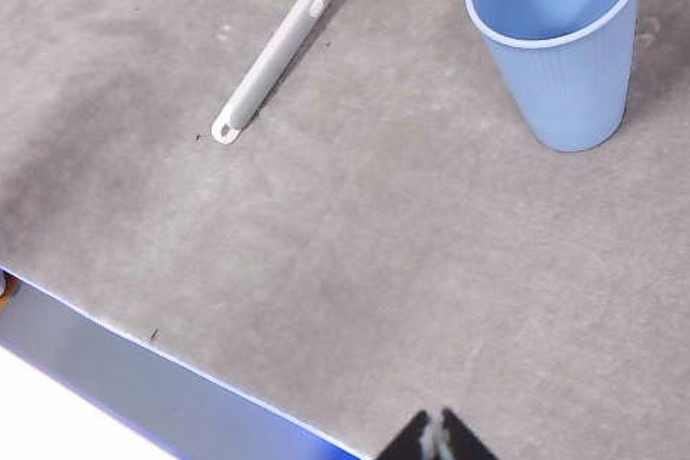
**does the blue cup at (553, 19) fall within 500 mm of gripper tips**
yes

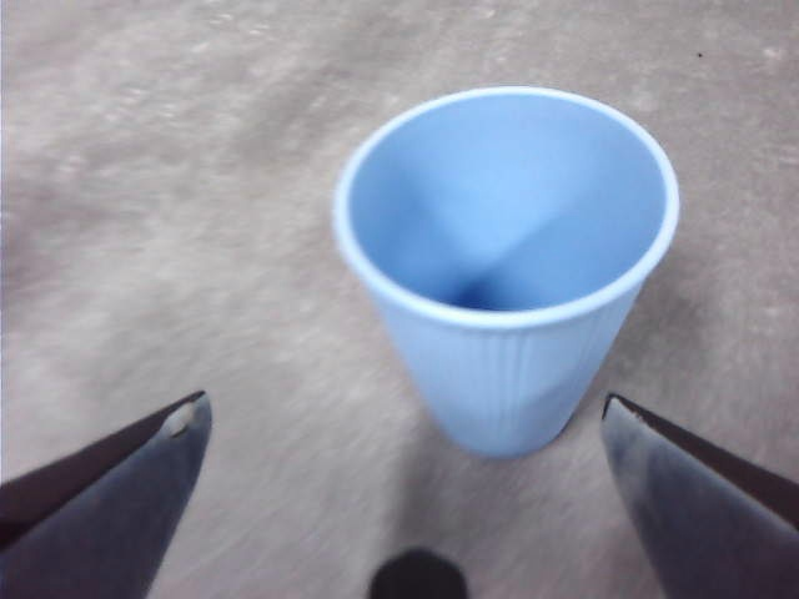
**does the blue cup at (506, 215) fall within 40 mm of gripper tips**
no

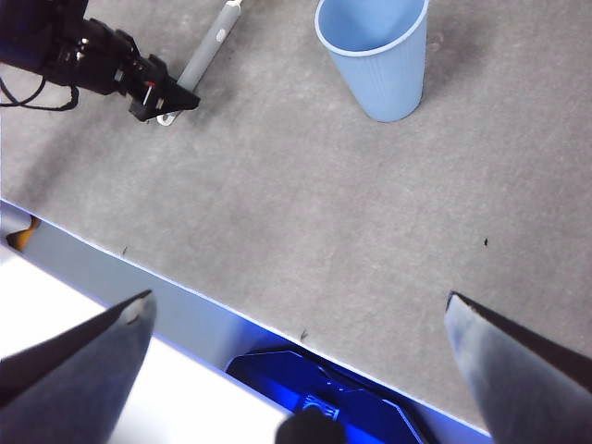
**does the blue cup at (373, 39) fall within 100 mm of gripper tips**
no

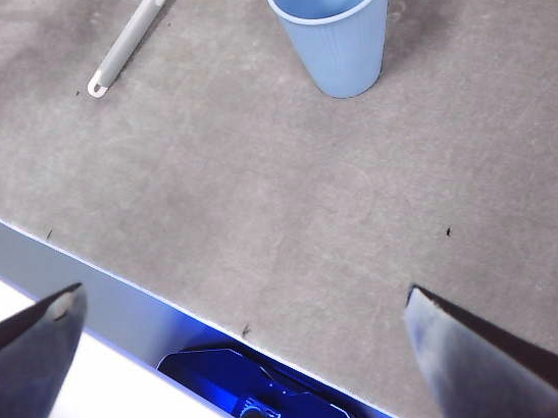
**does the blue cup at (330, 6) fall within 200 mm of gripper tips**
no

